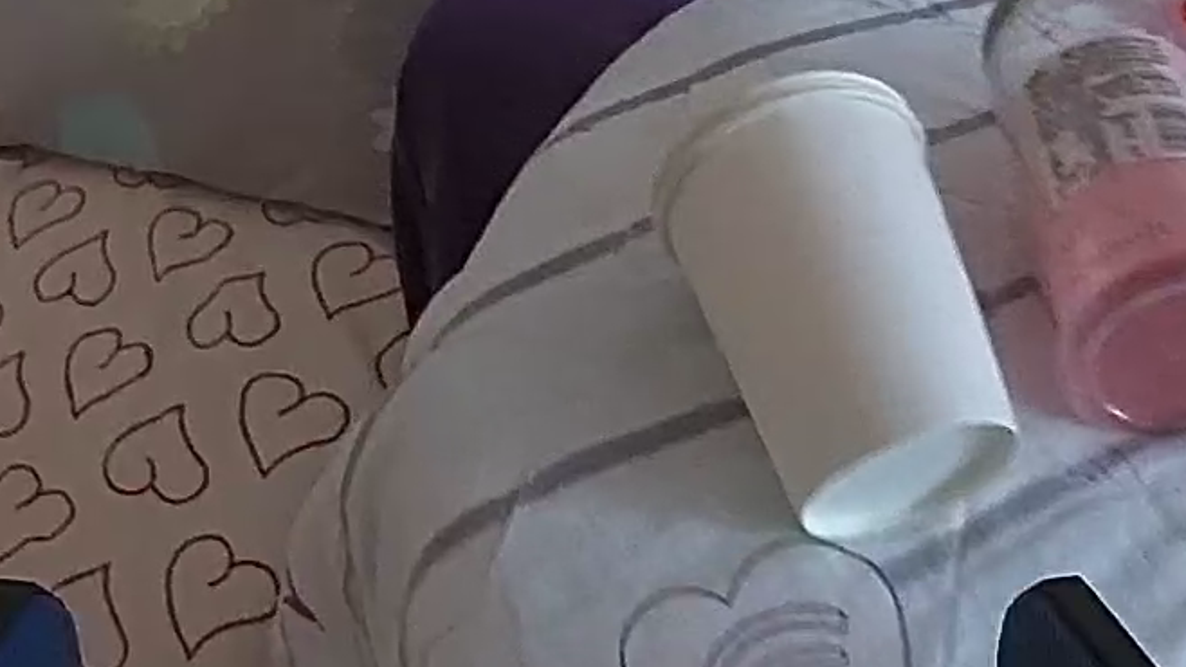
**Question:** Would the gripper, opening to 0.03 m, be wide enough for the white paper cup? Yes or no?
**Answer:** No.

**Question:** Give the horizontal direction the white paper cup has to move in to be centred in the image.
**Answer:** Left.

